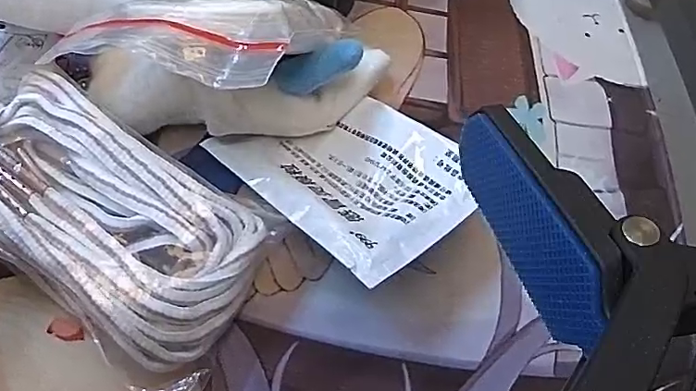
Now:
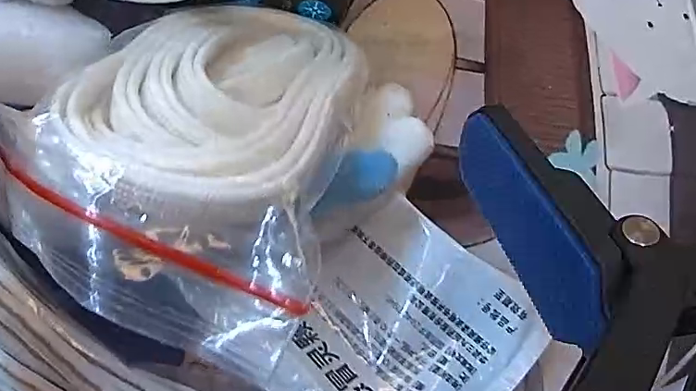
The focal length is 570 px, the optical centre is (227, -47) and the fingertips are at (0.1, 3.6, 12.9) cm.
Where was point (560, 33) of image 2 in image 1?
[509, 37]
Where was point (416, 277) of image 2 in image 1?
[387, 143]
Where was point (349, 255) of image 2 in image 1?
[336, 139]
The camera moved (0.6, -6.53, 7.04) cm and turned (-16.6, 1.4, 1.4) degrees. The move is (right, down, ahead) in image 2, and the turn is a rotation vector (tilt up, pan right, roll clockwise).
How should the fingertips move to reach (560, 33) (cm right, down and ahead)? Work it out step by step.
In image 1: (509, 37)
Lens distortion: large, but it has little effect on this depth
Without the rotation = (509, 37) rotated by (16.6, -1.4, -1.4) degrees = (492, -136)
Disparity in y = -136 - 33 = -169 px
Pixels from centre = -136 - (-47) = -89 px
Depth = (focal length · move down - pixels from centre · move ahead) / disparity = (570 · (-6.53) - (-89) · 7.04) / (-169) = (-3722.1 - (-626.56)) / (-169) = -3095.54 / (-169) = 18.3 cm
Right of the camera ≈ 12.3 cm
Down from the camera ≈ 3.0 cm
Offset = (right, down, depth) - fingertips = (12.3, 3.0, 18.3) - (0.1, 3.6, 12.9) = (12.2, -0.6, 5.4) cm
Between the fingers? no
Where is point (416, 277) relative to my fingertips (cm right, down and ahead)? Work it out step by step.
In image 1: (387, 143)
Lens distortion: too large to triangulate
Depth ≈ 11.3 cm
Right of the camera ≈ 4.5 cm
Down from the camera ≈ 7.7 cm
Offset = (right, down, depth) - fingertips = (4.5, 7.7, 11.3) - (0.1, 3.6, 12.9) = (4.4, 4.1, -1.6) cm
Between the fingers? no
